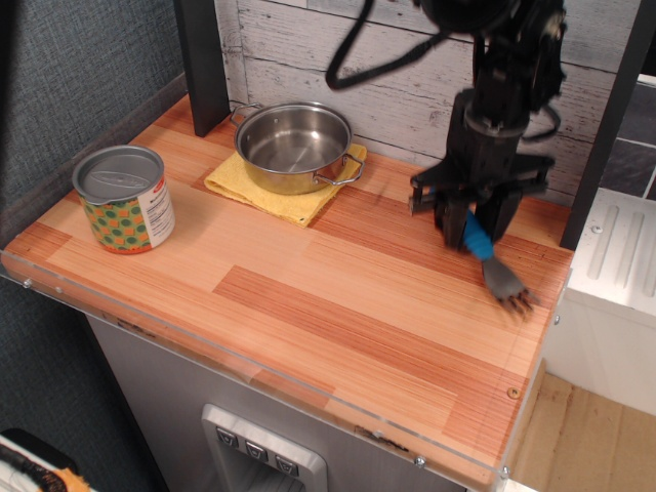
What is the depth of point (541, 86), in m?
0.362
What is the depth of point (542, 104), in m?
0.378
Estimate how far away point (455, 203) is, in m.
0.425
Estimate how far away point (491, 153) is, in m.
0.401
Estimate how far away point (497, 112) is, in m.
0.378
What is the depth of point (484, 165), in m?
0.407
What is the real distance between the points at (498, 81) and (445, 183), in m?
0.078
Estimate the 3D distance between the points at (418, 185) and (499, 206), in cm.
7.0
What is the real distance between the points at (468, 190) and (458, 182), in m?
0.025
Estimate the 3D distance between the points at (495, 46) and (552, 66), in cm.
4.2
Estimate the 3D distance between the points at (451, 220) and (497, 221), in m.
0.041
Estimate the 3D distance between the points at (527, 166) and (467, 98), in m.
0.065
